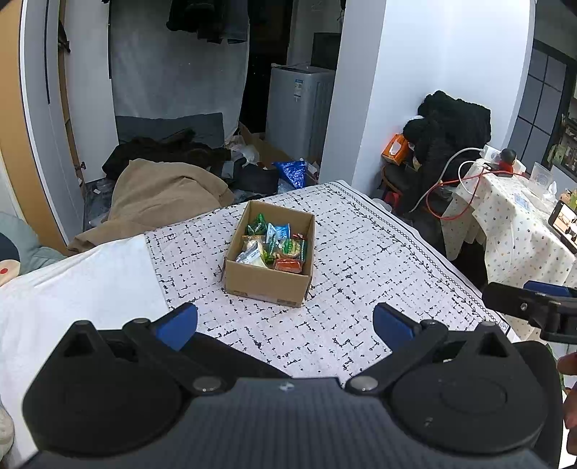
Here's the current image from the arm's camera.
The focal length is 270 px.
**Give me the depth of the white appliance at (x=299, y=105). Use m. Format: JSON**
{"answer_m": 1.444}

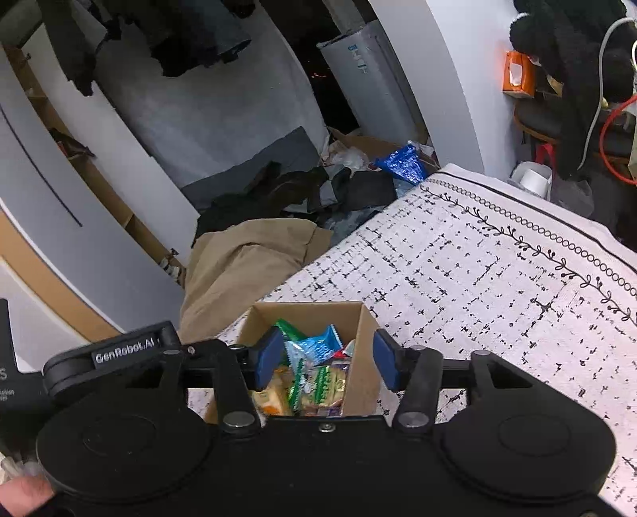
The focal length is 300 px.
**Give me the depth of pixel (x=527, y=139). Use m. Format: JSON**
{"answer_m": 0.683}

